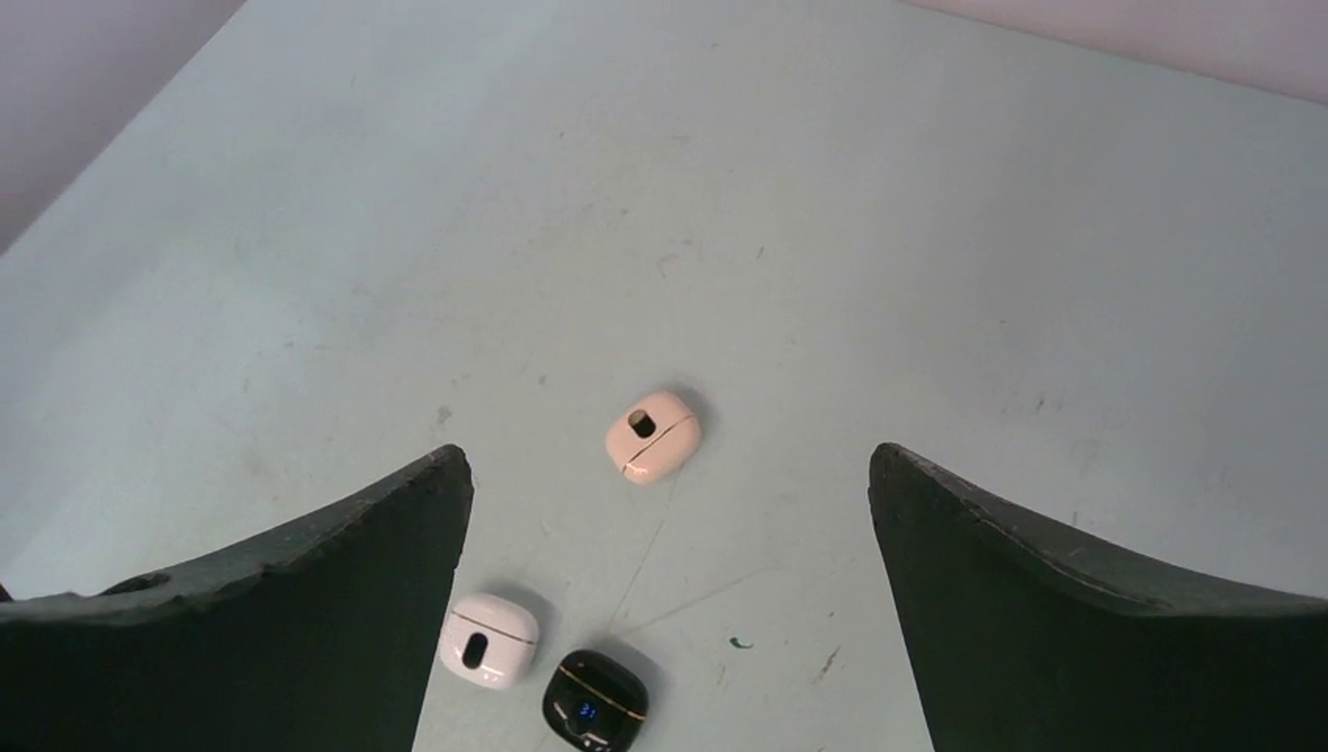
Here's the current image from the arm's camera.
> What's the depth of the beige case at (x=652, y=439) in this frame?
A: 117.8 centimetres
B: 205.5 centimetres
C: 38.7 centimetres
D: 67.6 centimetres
C
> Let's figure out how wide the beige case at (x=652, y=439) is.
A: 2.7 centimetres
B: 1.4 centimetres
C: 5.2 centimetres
C
